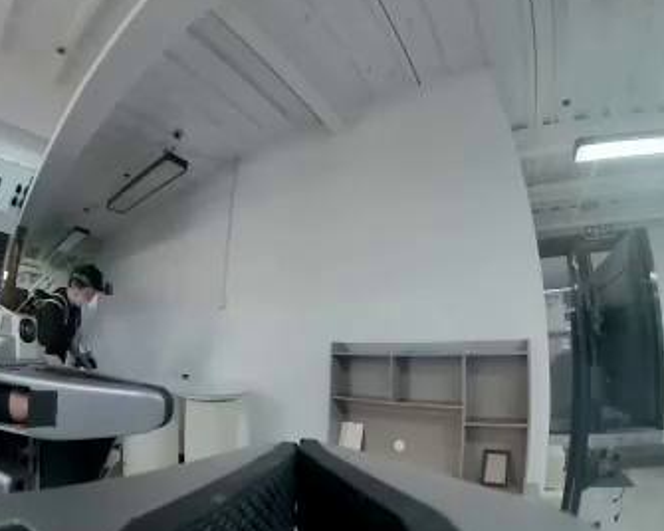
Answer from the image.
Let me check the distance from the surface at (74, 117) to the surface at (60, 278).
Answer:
about 462 cm
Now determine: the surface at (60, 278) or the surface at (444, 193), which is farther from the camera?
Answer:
the surface at (60, 278)
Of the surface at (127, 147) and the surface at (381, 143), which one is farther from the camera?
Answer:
the surface at (127, 147)
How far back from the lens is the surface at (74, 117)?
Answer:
about 149 cm
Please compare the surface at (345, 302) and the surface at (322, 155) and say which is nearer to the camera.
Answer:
the surface at (345, 302)
